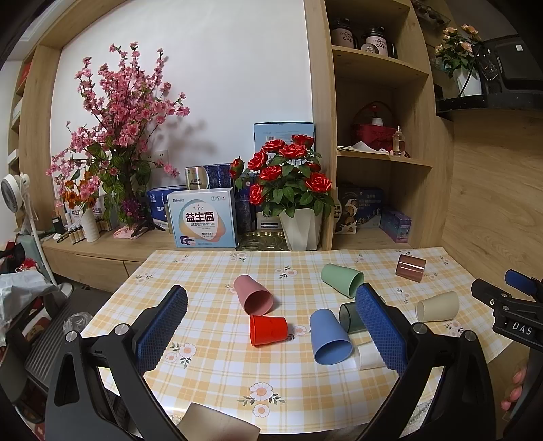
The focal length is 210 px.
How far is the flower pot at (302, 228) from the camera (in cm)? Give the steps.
Actual span: about 13.3 cm
Edge pixels: (283, 230), (320, 228)
Span in the image = sqrt((320 - 283)^2 + (230 - 228)^2) = 37 px
Depth = focal length * actual span / span in the image = 210 * 13.3 / 37 = 75.5 cm
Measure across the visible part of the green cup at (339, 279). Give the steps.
Actual span: about 6.4 cm
Edge pixels: (334, 288), (348, 267)
Span in the image = sqrt((348 - 334)^2 + (288 - 267)^2) = 25 px
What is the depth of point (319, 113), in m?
0.736
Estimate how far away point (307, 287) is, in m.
0.545
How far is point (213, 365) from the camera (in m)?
0.318
